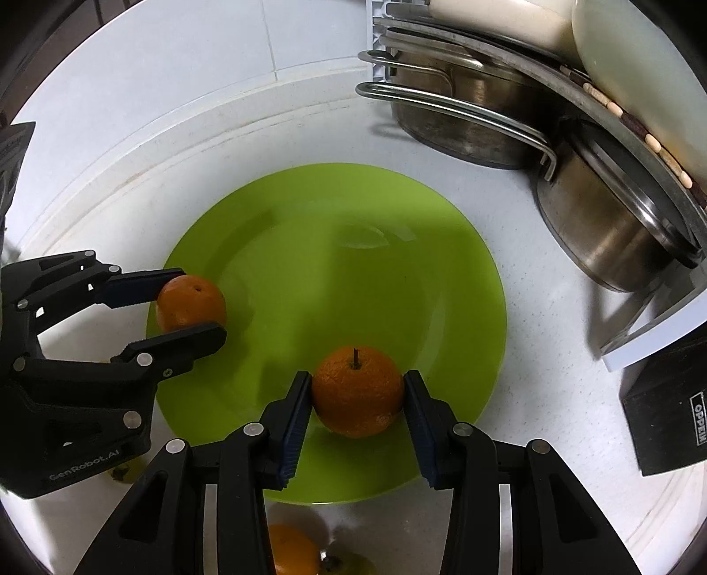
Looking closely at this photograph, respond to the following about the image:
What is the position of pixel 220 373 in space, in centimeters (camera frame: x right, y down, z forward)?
(-7.8, 4.0, 13.8)

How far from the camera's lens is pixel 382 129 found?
25.4cm

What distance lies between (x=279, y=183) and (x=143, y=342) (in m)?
0.151

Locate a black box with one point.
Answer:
(667, 411)

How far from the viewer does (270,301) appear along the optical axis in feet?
0.524

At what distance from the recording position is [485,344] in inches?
5.04

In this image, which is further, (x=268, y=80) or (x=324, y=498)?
(x=268, y=80)

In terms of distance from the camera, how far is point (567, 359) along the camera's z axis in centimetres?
13.9

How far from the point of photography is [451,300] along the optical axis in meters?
0.146

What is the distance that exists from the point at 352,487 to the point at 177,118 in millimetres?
413

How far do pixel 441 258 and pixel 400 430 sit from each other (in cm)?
10.1

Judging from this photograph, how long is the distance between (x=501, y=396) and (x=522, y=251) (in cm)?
11.1

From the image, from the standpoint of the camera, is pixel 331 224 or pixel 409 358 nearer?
pixel 409 358

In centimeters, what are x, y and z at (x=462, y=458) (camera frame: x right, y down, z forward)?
(3.1, 4.5, 6.6)

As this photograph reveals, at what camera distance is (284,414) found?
8.6cm

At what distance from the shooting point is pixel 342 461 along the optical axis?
11.0 centimetres

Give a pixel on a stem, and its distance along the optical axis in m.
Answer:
(355, 362), 0.105 m

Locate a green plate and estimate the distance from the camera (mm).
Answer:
(336,247), 175 mm

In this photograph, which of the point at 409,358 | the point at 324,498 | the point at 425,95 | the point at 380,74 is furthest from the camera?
the point at 380,74

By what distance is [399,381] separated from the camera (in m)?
0.106
